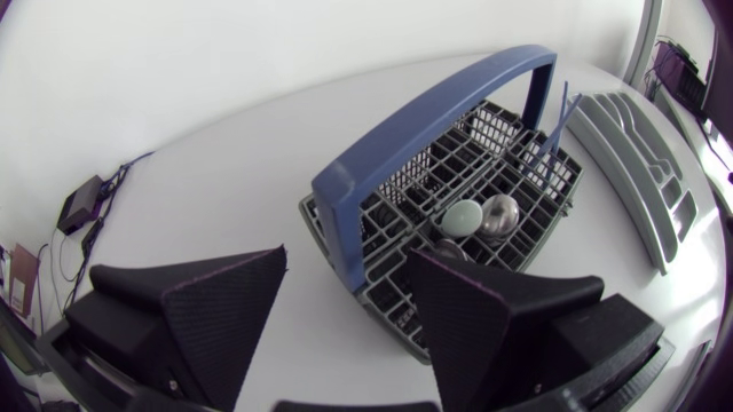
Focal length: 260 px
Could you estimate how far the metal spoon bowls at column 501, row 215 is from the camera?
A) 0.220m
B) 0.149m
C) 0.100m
B) 0.149m

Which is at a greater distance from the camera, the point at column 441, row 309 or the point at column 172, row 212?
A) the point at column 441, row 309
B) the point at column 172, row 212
B) the point at column 172, row 212

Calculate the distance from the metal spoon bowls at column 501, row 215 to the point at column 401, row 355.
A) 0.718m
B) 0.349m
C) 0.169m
C) 0.169m

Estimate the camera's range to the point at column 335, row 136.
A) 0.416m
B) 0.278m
A) 0.416m

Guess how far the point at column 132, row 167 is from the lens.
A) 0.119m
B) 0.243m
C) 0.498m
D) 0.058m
C) 0.498m

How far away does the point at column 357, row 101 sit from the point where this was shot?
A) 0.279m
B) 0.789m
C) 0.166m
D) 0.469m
D) 0.469m

